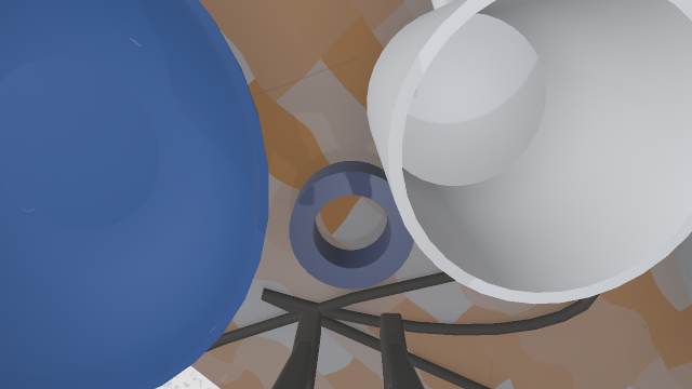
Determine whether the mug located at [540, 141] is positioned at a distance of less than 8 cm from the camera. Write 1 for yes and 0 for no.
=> 0
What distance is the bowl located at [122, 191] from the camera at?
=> approx. 20 cm
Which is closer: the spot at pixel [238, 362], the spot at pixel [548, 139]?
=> the spot at pixel [548, 139]
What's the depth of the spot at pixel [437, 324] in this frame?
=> approx. 22 cm
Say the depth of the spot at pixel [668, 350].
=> approx. 23 cm
